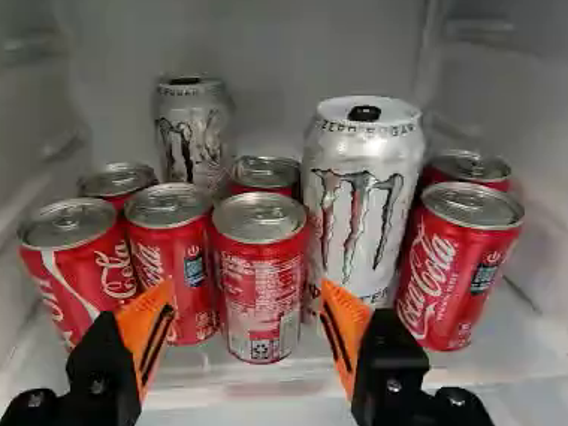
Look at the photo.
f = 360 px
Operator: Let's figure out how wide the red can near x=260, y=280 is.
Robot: Approximately 49 mm
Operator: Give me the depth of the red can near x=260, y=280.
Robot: Approximately 192 mm
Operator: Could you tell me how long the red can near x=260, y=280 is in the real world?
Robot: Approximately 105 mm
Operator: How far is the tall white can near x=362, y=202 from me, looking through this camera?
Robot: Approximately 206 mm
